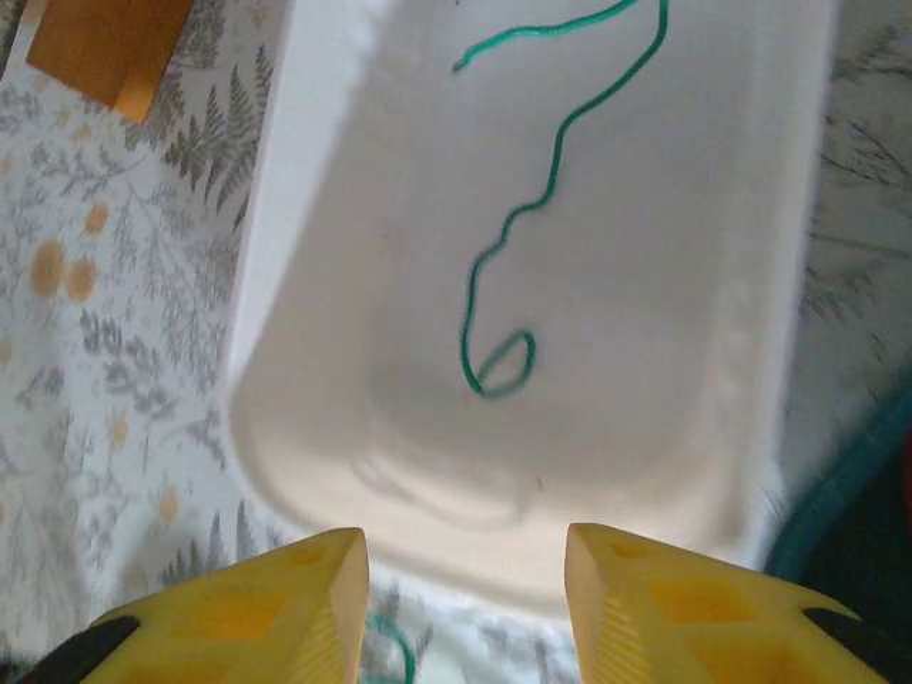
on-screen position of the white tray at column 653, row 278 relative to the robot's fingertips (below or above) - above
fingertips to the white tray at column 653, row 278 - 12.8 cm
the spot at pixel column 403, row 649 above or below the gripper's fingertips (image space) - below
